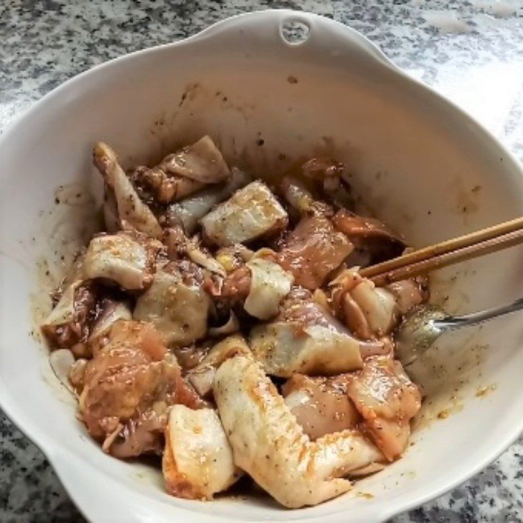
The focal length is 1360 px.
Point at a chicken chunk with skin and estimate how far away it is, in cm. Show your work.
Position in the image: (282, 439)
Edges: (214, 382), (345, 491)
Span in pixels = √((345 - 214)² + (491 - 382)²) = 170 px
True span ≈ 8.0 cm
Depth = focal length · true span / span in pixels = 1360 · 8.0 / 170 = 64.0 cm
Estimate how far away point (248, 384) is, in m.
0.66
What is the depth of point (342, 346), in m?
0.70
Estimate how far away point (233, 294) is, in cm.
71.1
